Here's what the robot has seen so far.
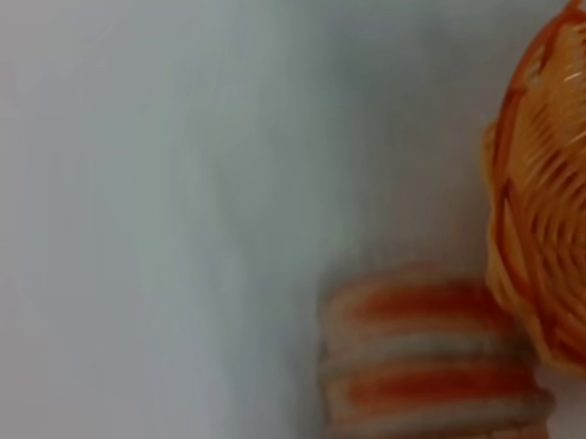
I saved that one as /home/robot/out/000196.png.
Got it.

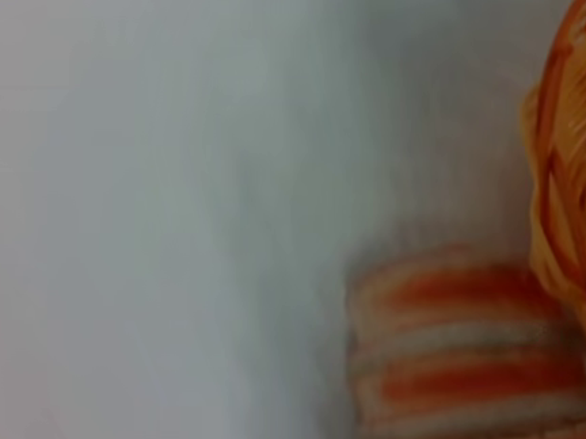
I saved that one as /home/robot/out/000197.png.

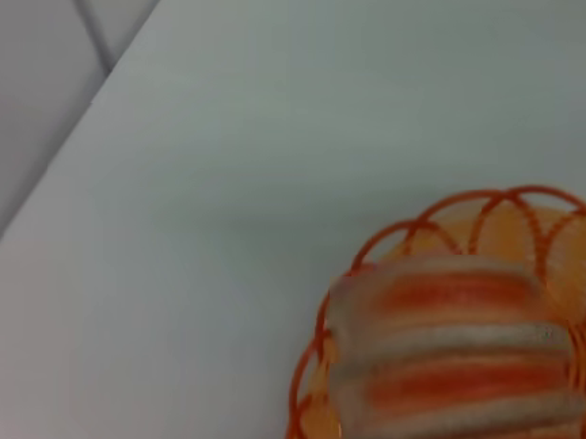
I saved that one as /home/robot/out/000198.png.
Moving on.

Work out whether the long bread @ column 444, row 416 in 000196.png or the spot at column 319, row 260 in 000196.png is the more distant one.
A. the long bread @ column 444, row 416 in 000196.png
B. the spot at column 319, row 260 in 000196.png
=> B
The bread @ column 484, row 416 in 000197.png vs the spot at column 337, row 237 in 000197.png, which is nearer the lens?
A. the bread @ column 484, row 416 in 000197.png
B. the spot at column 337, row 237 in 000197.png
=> A
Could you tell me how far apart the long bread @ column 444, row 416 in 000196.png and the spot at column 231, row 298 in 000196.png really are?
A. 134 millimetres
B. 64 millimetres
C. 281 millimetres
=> B
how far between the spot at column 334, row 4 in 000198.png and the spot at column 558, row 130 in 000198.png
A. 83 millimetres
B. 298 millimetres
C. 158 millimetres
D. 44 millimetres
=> C
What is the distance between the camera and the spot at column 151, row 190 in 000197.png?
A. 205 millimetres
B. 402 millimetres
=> A
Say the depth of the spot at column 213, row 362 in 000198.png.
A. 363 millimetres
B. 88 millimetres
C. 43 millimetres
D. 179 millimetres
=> A
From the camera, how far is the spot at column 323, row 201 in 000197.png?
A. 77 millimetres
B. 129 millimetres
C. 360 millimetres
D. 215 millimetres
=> D
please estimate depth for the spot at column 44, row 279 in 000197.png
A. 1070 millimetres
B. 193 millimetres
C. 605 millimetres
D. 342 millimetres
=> B
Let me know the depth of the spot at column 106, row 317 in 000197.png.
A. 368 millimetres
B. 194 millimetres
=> B
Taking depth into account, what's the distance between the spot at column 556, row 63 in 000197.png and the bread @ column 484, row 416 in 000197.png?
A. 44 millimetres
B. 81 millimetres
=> B
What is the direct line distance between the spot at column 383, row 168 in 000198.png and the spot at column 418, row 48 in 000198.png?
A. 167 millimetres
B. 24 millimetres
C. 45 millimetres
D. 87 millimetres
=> D
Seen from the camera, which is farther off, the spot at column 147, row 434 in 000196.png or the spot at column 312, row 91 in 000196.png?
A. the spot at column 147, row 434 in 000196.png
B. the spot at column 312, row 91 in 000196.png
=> B
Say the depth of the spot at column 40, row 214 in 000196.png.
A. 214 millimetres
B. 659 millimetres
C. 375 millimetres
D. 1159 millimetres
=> A
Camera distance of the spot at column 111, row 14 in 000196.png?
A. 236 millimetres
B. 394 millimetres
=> A
